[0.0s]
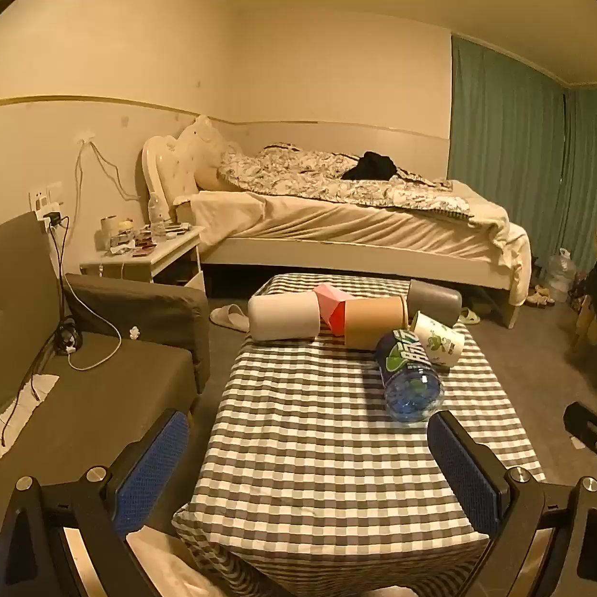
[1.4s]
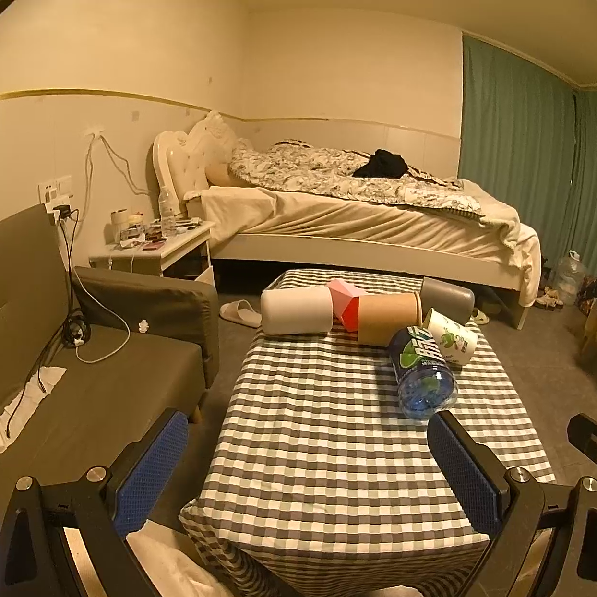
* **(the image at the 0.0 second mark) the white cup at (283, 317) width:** 2.7 inches.
